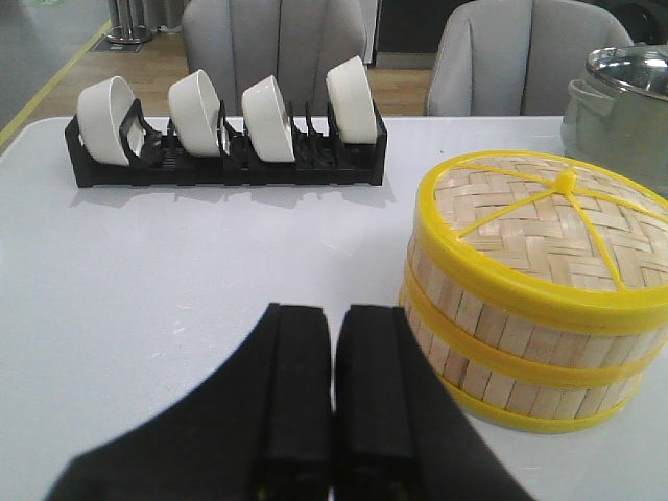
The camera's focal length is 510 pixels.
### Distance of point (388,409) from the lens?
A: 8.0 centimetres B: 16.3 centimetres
A: 8.0 centimetres

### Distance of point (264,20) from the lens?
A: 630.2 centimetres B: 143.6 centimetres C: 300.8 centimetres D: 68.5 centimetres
B: 143.6 centimetres

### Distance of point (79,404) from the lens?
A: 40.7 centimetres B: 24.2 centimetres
A: 40.7 centimetres

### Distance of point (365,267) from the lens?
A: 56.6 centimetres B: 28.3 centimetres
A: 56.6 centimetres

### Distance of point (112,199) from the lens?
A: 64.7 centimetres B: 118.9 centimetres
A: 64.7 centimetres

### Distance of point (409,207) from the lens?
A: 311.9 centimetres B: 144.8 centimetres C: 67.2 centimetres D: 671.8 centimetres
C: 67.2 centimetres

